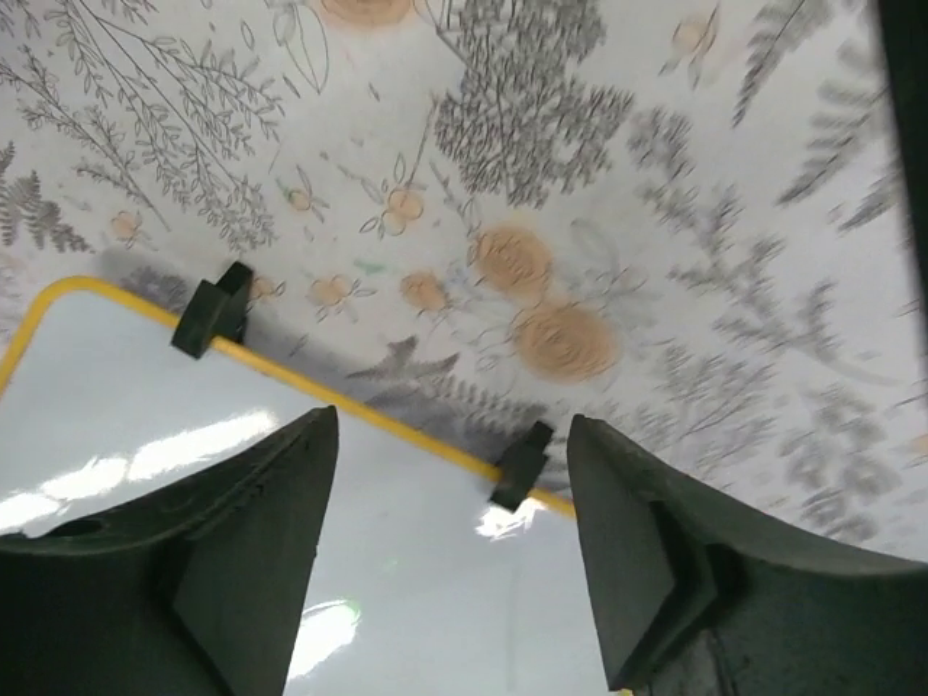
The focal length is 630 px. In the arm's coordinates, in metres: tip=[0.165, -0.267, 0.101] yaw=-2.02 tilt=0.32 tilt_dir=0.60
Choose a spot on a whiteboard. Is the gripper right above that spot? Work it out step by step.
Whiteboard: pixel (448, 609)
Where the gripper would land: (525, 242)
Offset right in the picture ≈ -0.010 m
Offset up in the picture ≈ -0.146 m
Picture right, in the arm's axes = (cos(yaw), sin(yaw)) = (cos(-2.02), sin(-2.02)) = (-0.434, -0.901)
Picture up, in the arm's axes = (-sin(yaw), cos(yaw)) = (0.901, -0.434)
Move = offset right × picture right + offset up × picture up = -0.010 × (-0.434, -0.901) + (-0.146) × (0.901, -0.434) = (-0.127, 0.072) m
Goal = tip + move = (0.165, -0.267) + (-0.127, 0.072) = (0.038, -0.195) m
Distance to move = √((-0.127)² + 0.072²) = 0.146 m
Lined up (within 0.02 m)? 0.146 ≥ 0.02, so no
